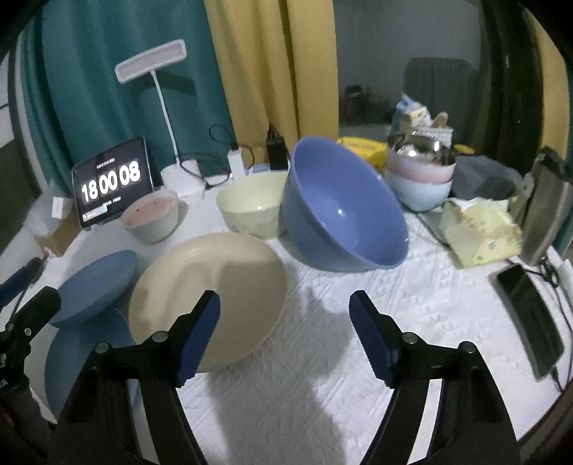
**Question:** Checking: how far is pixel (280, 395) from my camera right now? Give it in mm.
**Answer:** Around 150 mm

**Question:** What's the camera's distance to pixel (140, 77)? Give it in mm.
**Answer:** Around 312 mm

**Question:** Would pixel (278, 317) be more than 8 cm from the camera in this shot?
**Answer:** Yes

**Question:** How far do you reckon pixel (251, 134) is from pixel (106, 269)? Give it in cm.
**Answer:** Around 39.5 cm

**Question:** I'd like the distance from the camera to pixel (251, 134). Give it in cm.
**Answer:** Around 44.9 cm

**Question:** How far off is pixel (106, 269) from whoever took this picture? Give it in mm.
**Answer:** Around 267 mm

